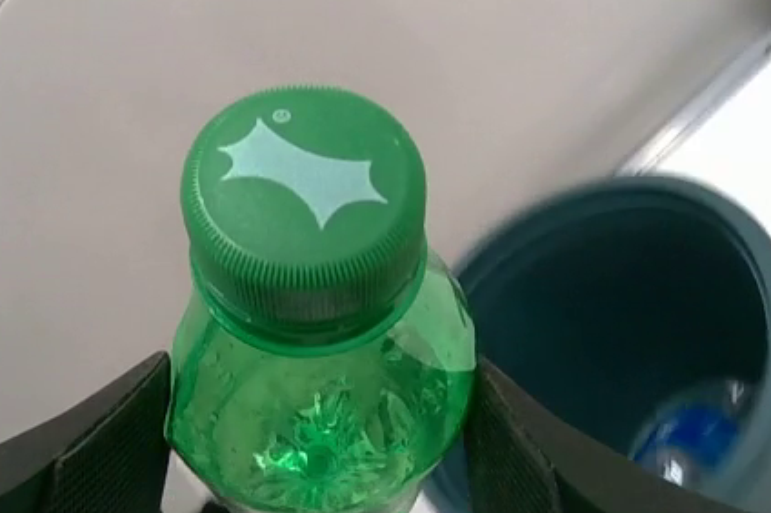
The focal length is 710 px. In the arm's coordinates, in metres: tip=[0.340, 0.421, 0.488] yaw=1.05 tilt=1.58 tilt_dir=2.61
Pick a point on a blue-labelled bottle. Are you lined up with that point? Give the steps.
Blue-labelled bottle: pixel (688, 433)
Going straight down, the gripper lands at: (321, 368)
Offset right in the image ≈ -0.042 m (as if seen from straight overhead; perspective puts the point's pixel right of the landing spot)
Offset up in the image ≈ 0.162 m (as if seen from straight overhead; perspective puts the point's pixel below the landing spot)
Image right, in the arm's axes = (cos(yaw), sin(yaw)) = (cos(1.05), sin(1.05)) = (0.498, 0.867)
Image up, in the arm's axes = (-sin(yaw), cos(yaw)) = (-0.867, 0.498)
Move = offset right × image right + offset up × image up = -0.042 × (0.498, 0.867) + 0.162 × (-0.867, 0.498) = (-0.161, 0.044) m
Target = tip + move = (0.340, 0.421) + (-0.161, 0.044) = (0.179, 0.465) m
Distance to move = √((-0.161)² + 0.044²) = 0.167 m
Lined up (within 0.02 m)? 0.167 ≥ 0.02, so no
